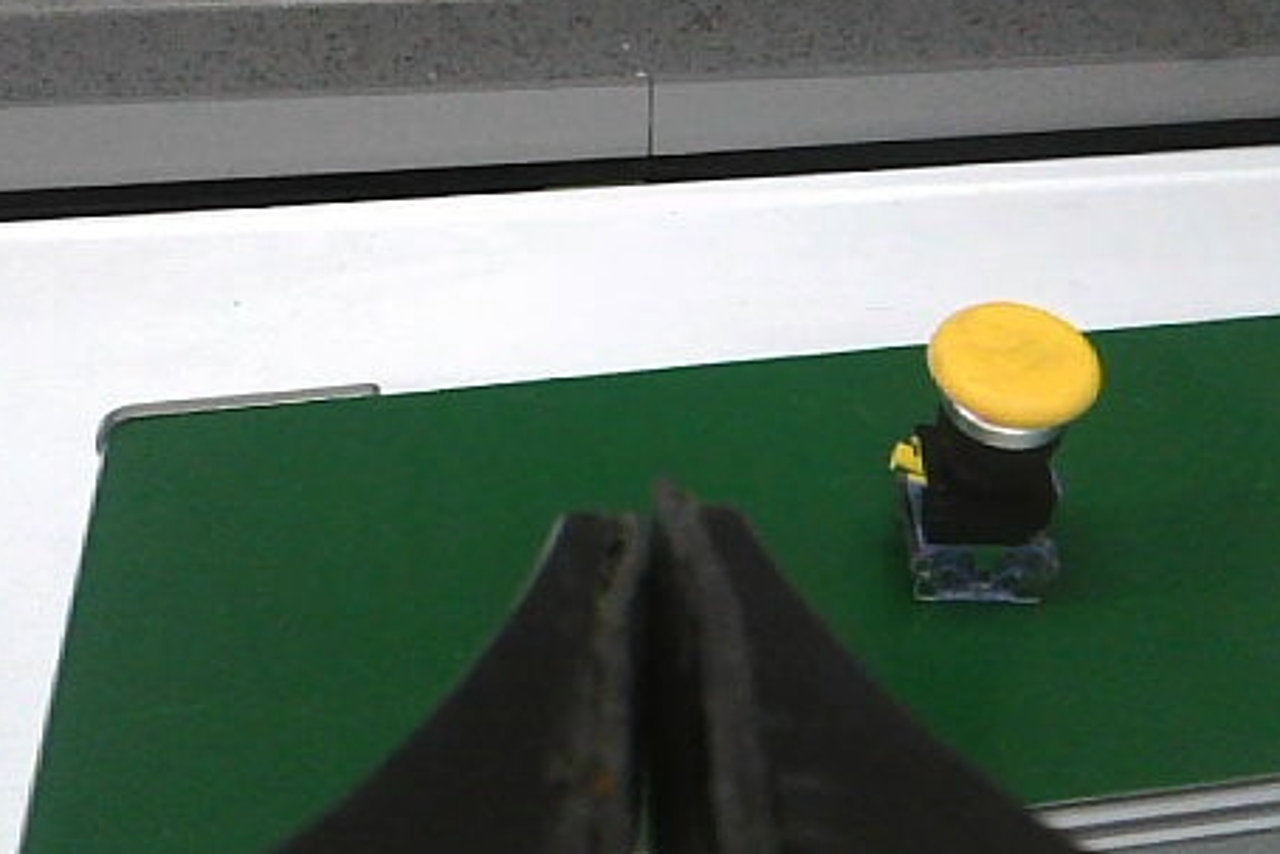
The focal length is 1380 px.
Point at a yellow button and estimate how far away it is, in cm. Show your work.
Location: (1007, 359)
Opposite edges: (928, 364), (1098, 364)
Span in pixels = 1098 - 928 = 170 px
Physical span: about 3.7 cm
Depth = focal length * physical span / span in pixels = 1380 * 3.7 / 170 = 30.0 cm
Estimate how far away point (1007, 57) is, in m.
0.58
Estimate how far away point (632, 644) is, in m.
0.10
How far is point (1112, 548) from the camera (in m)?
0.36
